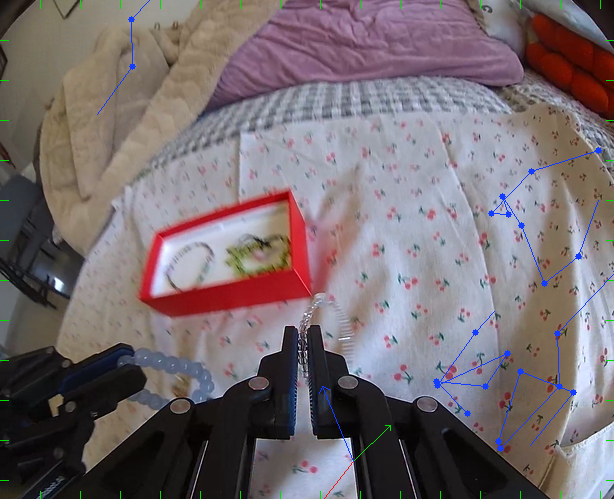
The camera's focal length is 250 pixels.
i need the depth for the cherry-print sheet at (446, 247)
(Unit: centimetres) 21.7
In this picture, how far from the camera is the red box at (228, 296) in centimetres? 22.5
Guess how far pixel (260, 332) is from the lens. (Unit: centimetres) 22.6
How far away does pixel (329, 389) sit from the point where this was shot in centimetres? 7.4
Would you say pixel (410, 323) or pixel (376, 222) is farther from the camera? pixel (376, 222)
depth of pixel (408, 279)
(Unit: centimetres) 21.4
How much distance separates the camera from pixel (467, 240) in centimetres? 21.3
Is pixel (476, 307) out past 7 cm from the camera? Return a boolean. true
